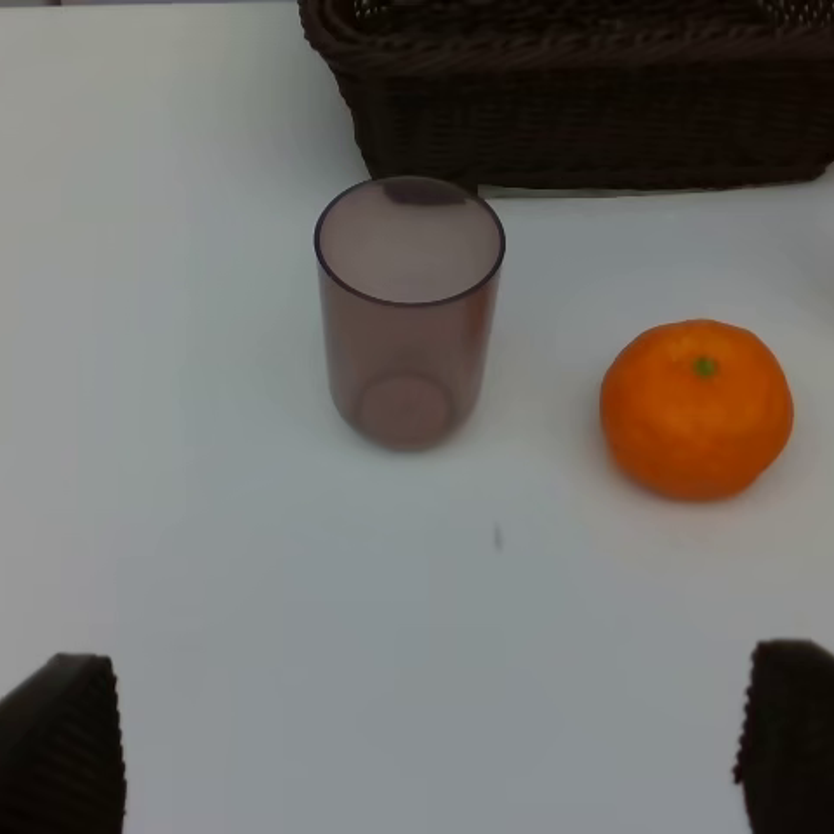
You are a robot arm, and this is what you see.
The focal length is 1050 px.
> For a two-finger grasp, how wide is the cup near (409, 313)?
2.5in
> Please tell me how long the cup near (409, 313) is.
4.4in
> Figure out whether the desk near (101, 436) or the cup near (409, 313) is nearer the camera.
the cup
